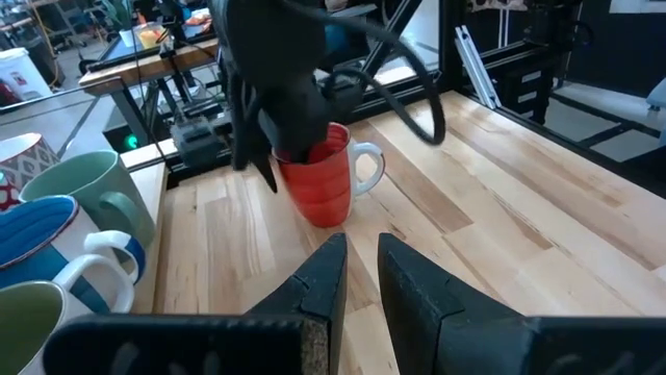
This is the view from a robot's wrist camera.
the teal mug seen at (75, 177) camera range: 352 mm
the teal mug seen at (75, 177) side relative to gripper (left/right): left
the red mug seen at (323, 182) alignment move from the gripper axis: 24 mm to the left, 56 mm down
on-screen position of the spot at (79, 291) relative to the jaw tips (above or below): below
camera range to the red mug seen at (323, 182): 349 mm
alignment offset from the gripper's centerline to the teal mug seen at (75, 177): 285 mm to the left, 52 mm down
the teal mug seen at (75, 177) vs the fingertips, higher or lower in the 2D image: higher
